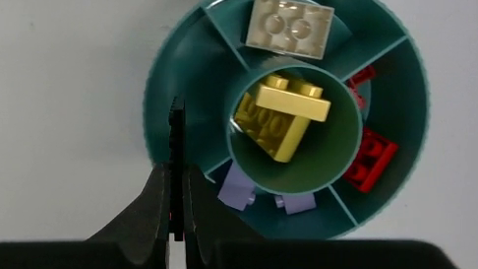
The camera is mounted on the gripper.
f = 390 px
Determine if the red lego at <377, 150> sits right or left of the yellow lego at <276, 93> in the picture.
Right
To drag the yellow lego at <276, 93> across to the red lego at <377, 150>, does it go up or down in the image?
Down
